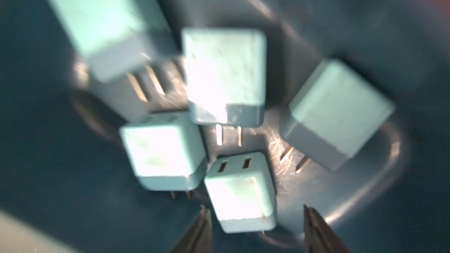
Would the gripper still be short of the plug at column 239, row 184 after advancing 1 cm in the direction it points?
yes
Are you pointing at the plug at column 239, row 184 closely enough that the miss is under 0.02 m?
yes
